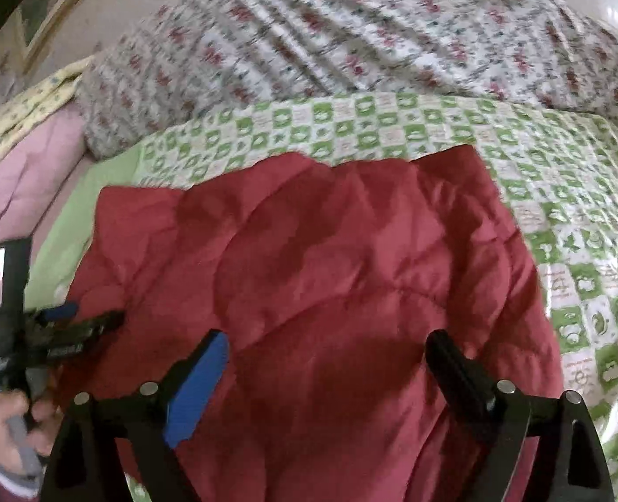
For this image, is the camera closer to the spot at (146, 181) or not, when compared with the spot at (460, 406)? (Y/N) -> N
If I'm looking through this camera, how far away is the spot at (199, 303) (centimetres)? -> 14.7 centimeters
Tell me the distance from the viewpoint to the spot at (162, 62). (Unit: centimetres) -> 40.3 centimeters
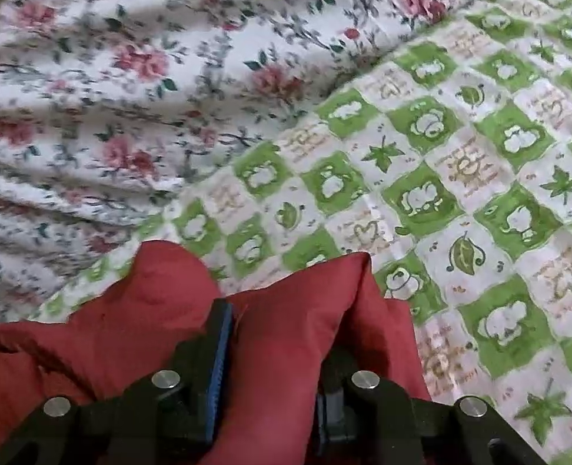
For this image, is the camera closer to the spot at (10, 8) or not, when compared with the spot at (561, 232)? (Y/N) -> N
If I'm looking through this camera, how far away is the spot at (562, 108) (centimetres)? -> 17.0 centimeters
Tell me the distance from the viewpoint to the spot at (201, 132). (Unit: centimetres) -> 28.2 centimeters
